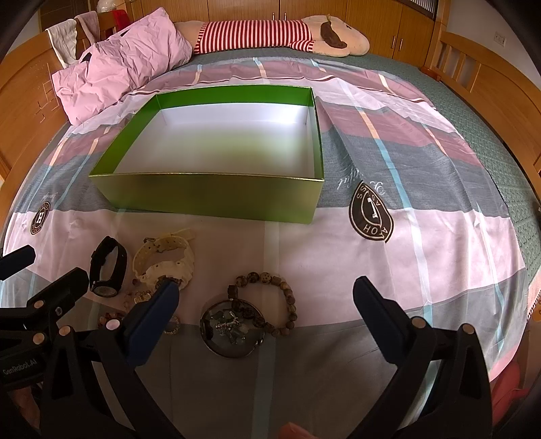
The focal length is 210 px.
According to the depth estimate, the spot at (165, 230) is 223 millimeters from the camera.
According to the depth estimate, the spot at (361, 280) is 94 millimeters from the camera.
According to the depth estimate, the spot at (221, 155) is 284 millimeters from the camera.
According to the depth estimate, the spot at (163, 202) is 215 millimeters from the camera.
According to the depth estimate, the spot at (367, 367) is 142 millimeters from the camera.
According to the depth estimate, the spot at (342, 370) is 143 millimeters from the camera.
